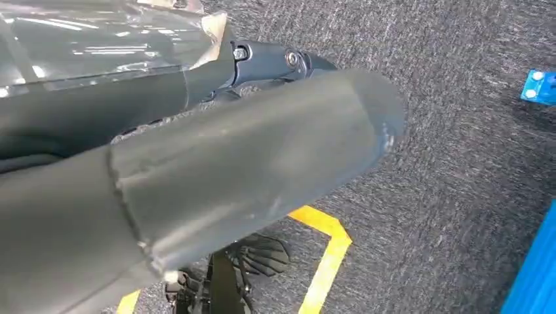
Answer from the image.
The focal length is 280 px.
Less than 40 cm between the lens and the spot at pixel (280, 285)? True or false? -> true
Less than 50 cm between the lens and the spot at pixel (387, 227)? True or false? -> true
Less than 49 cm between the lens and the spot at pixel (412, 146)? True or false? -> true
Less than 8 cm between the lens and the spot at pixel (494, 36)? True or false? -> false
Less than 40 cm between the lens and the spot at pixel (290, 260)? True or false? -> true
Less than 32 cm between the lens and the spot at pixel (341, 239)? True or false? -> true
